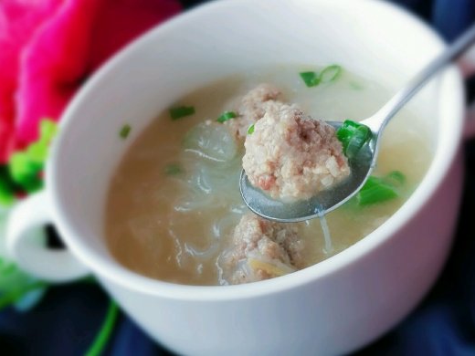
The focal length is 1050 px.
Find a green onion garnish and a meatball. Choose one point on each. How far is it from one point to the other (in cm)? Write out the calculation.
Green onion garnish: pixel (380, 189), depth ≈ 32.3 cm
Meatball: pixel (293, 154), depth ≈ 30.8 cm
Offset in the image plane ≈ 3.0 cm
Depth offset = 32.3 − 30.8 = 1.5 cm
Total distance = √(offset in the image plane² + depth offset²) = √(3.0² + 1.5²) = 3.4 cm
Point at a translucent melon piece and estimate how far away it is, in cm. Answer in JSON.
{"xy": [211, 141], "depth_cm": 35.6}
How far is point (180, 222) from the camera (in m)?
0.34
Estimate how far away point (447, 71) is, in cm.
32.6
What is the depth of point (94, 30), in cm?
42.4
